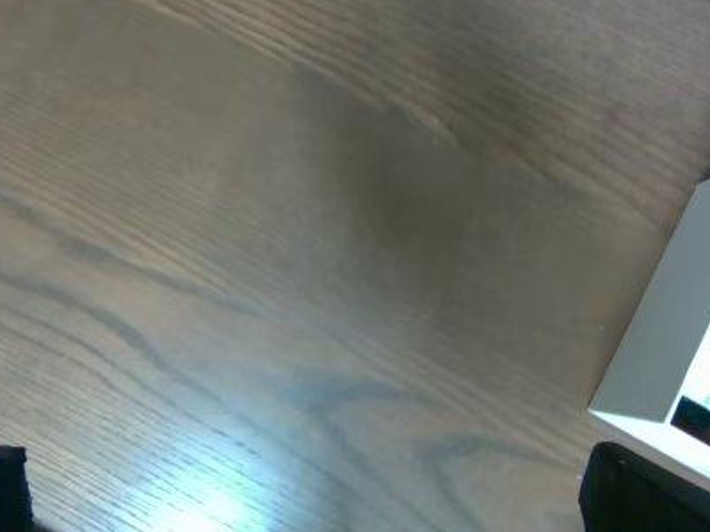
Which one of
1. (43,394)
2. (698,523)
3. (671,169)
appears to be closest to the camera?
(698,523)

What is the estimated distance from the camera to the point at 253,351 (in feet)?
1.339

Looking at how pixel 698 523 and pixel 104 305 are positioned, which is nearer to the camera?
pixel 698 523

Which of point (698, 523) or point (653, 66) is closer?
point (698, 523)

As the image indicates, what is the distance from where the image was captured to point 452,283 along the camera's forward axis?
16.83 inches

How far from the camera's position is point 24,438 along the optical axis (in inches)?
15.16

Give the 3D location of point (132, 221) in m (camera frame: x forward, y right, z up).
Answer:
(0.416, -0.166, 0.033)

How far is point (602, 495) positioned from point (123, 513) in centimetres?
38.0

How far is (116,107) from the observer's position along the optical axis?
0.429 m

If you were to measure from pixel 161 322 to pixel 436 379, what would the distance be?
201 millimetres

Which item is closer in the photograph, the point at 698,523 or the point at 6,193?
the point at 698,523

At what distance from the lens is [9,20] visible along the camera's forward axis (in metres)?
0.433

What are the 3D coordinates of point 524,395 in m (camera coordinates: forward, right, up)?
(0.419, 0.117, -0.091)

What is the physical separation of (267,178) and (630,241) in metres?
0.270

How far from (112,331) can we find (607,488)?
380 mm

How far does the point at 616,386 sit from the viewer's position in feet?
1.316

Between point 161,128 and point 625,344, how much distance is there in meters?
0.371

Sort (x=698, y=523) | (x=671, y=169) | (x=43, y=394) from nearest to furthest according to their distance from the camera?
(x=698, y=523)
(x=43, y=394)
(x=671, y=169)

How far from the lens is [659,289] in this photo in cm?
41.9

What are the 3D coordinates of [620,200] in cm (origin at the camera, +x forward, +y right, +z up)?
(44.8, 19.3, 4.8)

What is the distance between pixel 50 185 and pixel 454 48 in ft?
1.071

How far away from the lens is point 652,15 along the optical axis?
0.474 m

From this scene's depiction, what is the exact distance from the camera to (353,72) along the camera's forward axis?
0.448 m
